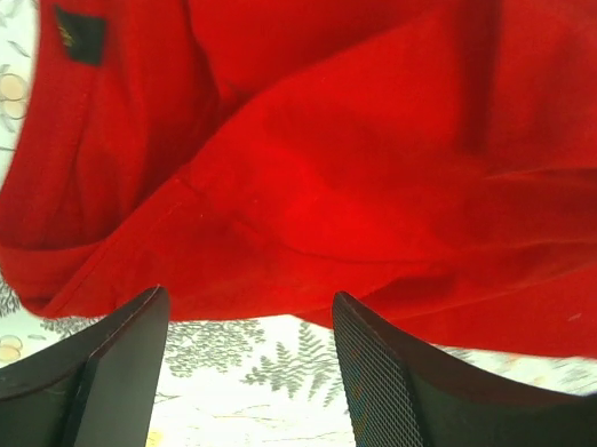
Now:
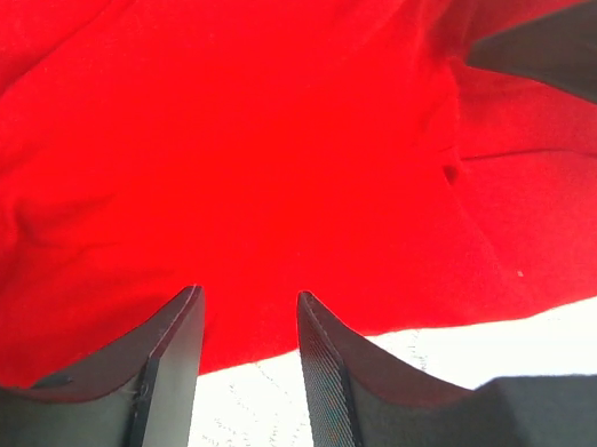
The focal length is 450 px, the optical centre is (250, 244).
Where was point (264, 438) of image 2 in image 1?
[308, 381]
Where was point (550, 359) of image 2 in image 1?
hidden
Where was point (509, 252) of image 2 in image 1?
[577, 293]
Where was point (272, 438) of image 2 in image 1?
[314, 384]
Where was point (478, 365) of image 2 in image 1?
hidden
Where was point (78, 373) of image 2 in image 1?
on the gripper
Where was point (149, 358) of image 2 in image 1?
on the gripper
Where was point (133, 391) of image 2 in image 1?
on the gripper
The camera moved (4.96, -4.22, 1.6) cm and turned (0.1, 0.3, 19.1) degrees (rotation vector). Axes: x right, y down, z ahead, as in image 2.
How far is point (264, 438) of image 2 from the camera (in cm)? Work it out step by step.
In image 1: (308, 381)
Lens distortion: small
With the camera's turn undone = (308, 381) rotated by (-0.1, -0.3, -19.1) degrees = (347, 356)
Shift in x = 347 - 264 = 83 px
Pixels from centre = 347 - 250 = 97 px
Depth = (focal length · move right - pixels from centre · move ahead) / shift = (450 · 4.96 - 97 · 1.6) / 83 = (2232 - 155.2) / 83 = 2076.8 / 83 = 25.0 cm
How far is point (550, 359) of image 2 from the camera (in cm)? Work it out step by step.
In image 1: hidden, so can't triangulate
Depth by eye ≈ 33.7 cm
